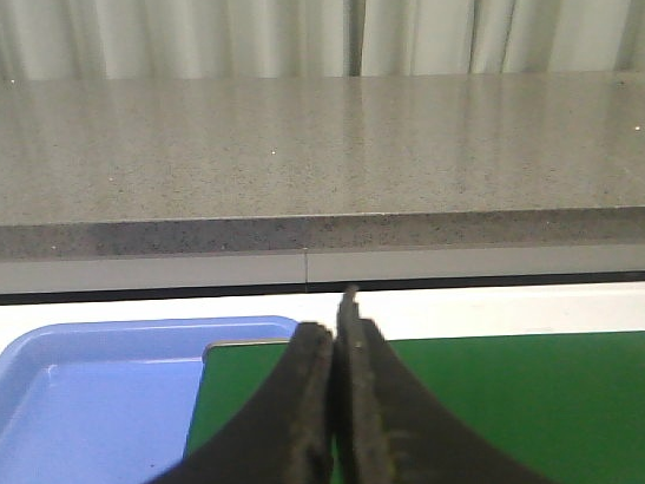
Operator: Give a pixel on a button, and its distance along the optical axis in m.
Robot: This photo doesn't show any button.
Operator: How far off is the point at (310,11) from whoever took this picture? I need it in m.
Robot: 1.120 metres
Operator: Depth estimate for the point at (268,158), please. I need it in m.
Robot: 0.743 metres
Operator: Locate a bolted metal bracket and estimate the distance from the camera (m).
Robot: I don't see any bolted metal bracket in this image.
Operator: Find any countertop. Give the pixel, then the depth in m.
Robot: (334,144), 0.791 metres
